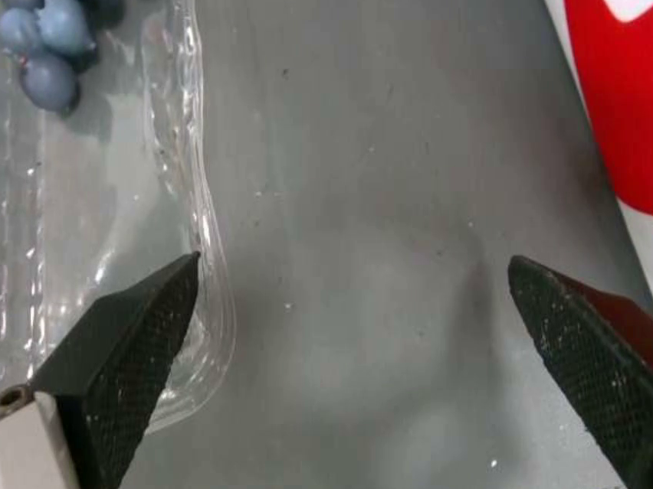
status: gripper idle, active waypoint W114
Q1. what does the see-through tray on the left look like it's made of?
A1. clear plastic

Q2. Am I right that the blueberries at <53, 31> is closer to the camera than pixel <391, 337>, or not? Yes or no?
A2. No

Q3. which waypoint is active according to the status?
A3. W114

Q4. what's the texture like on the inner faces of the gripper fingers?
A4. they're covered in a fine grid of small bumps or ridges.

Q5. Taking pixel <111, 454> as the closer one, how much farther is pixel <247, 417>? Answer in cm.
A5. 5.8 cm

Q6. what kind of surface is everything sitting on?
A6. it's a smooth, dull grey surface with a few specks and crumbs on it.

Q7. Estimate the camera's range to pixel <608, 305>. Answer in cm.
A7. 9.0 cm

